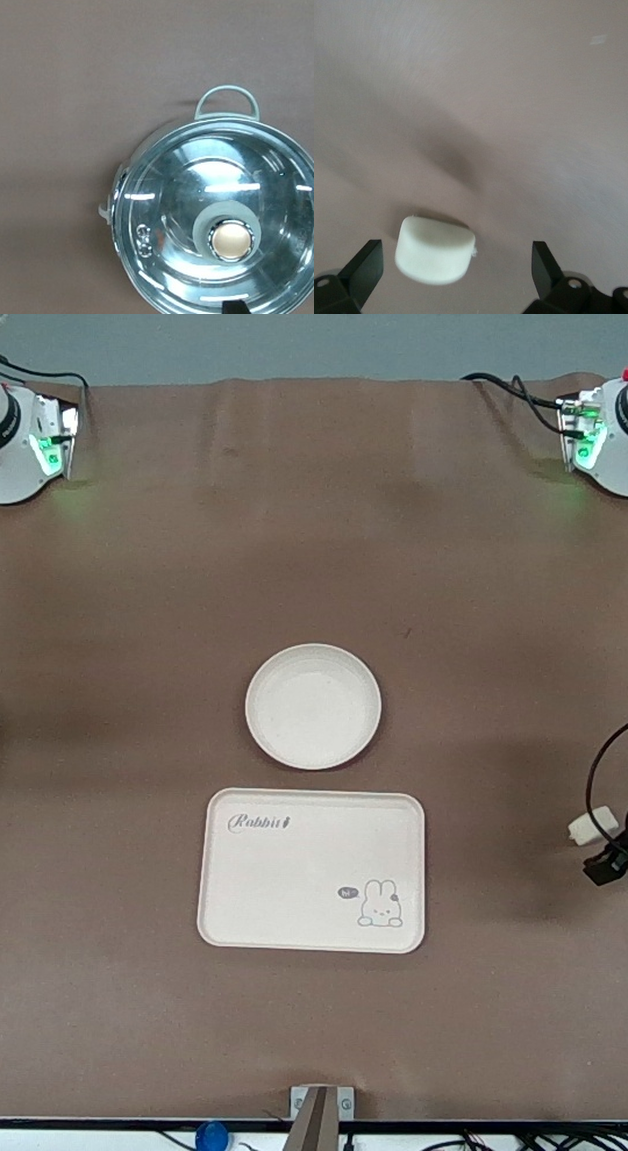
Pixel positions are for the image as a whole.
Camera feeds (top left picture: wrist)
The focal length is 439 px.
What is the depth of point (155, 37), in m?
0.599
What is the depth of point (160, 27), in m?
0.597
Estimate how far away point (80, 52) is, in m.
0.608
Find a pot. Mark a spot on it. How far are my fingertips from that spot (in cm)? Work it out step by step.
Where the fingertips would meet: pixel (93, 308), depth ≈ 16.4 cm
Pot: pixel (224, 224), depth ≈ 43.9 cm
Forward = object depth − fingertip depth = 43.9 − 16.4 = 27.5 cm
Right of the fingertips ≈ 11.3 cm
Down from the fingertips ≈ 1.5 cm
Total distance = √(forward² + right² + down²) = √(27.5² + 11.3² + 1.5²) = 29.8 cm
